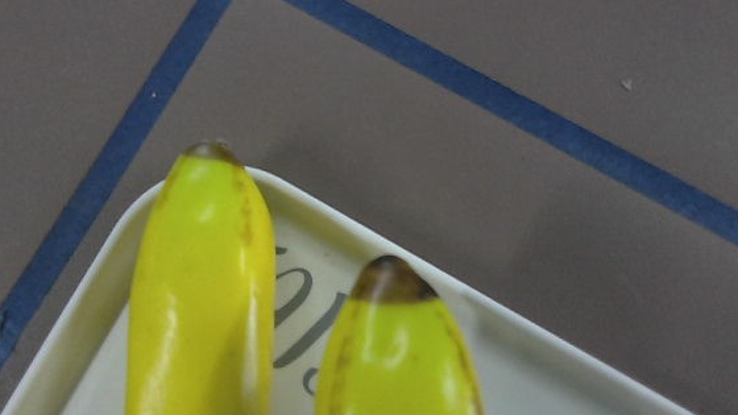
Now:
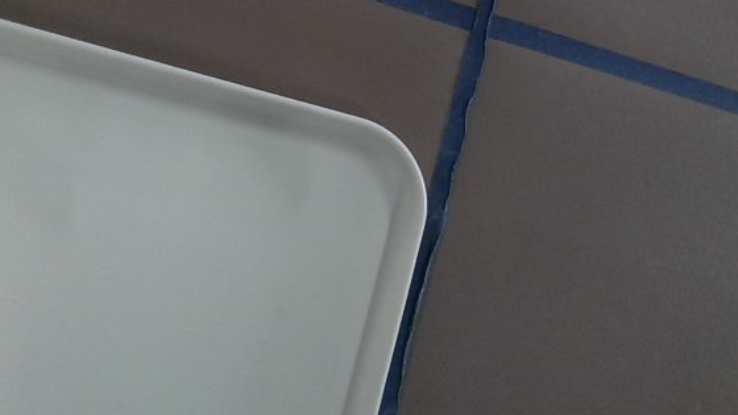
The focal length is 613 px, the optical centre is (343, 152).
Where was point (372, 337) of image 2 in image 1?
out of view
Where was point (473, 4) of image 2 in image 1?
out of view
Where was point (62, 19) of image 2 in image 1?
out of view
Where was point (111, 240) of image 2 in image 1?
out of view
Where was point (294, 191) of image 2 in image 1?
out of view
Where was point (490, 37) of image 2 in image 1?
out of view
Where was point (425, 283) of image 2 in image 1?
out of view
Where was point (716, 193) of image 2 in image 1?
out of view
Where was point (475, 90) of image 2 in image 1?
out of view
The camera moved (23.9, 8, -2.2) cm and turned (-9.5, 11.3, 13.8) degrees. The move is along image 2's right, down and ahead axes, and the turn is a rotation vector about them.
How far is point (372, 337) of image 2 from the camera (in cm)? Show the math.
Same point in image 1: out of view, so can't triangulate
Estimated depth ~ 24.5 cm
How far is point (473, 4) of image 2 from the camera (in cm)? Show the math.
Same point in image 1: out of view, so can't triangulate
Estimated depth ~ 25.8 cm
